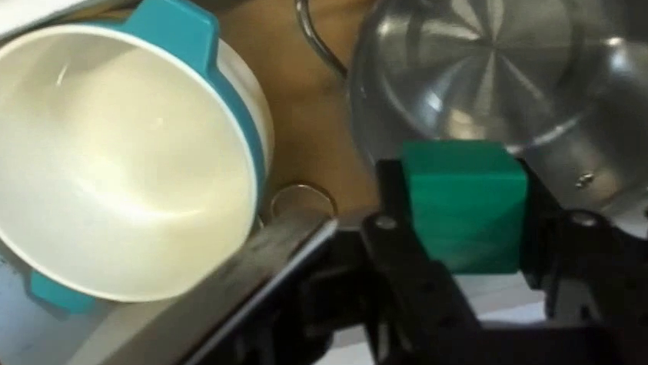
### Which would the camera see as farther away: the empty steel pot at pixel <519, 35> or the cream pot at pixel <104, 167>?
the cream pot

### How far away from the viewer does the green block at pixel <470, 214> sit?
14.3 centimeters

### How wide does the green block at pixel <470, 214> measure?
2.9 centimeters

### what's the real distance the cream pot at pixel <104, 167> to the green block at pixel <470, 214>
22.5 centimeters

